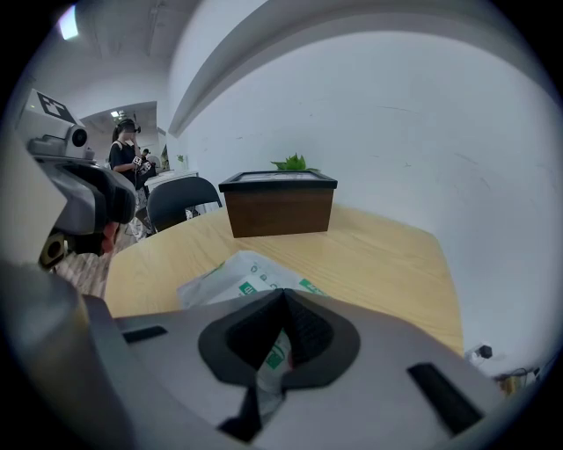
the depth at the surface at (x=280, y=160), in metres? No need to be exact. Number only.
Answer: 0.54
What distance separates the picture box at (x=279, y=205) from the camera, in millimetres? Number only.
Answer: 242
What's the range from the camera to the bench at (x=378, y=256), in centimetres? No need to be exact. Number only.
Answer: 21
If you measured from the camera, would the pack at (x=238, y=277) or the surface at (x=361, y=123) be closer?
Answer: pack at (x=238, y=277)
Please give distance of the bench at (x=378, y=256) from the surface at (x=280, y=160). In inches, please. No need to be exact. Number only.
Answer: 20
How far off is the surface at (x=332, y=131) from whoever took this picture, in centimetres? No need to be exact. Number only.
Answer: 36
